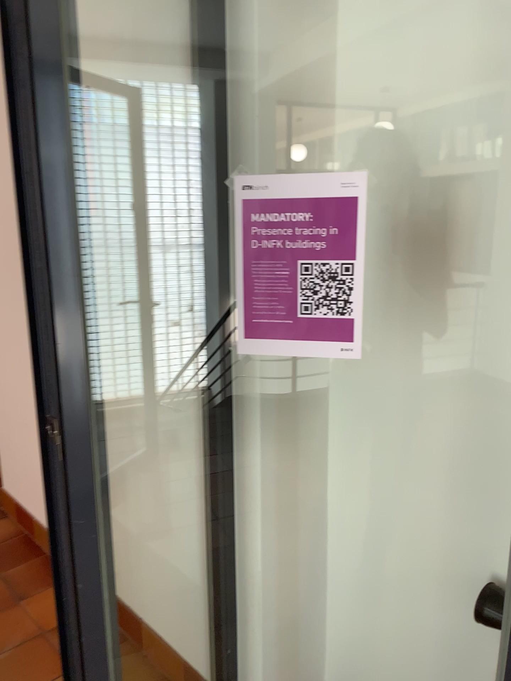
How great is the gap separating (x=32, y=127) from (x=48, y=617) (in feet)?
6.64

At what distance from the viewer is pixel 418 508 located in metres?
1.45

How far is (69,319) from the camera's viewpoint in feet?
3.42

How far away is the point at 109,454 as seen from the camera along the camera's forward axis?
2023 millimetres

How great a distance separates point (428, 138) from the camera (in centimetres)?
128

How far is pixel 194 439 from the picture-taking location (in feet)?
5.46

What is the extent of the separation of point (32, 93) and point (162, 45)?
646 millimetres

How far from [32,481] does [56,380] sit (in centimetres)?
215

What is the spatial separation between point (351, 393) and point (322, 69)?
2.74 feet

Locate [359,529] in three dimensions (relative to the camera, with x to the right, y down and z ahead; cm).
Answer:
(30, 56, 161)

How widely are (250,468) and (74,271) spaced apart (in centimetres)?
71

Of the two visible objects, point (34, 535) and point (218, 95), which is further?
point (34, 535)

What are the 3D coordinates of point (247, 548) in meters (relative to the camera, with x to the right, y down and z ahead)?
(-0.02, 0.57, 1.51)

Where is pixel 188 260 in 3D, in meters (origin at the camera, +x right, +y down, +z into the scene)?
(-0.18, -0.20, 1.54)

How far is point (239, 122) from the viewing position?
4.22 feet

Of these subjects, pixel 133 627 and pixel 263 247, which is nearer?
pixel 263 247

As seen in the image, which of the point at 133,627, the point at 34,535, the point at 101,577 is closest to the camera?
the point at 101,577

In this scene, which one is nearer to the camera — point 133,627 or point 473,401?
point 473,401

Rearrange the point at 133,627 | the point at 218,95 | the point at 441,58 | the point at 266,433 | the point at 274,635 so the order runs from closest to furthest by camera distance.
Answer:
the point at 441,58 → the point at 218,95 → the point at 266,433 → the point at 274,635 → the point at 133,627

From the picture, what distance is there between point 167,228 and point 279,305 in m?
0.76

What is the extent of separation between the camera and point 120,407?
77.8 inches

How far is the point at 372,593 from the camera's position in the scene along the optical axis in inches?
63.1

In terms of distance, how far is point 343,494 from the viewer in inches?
64.2
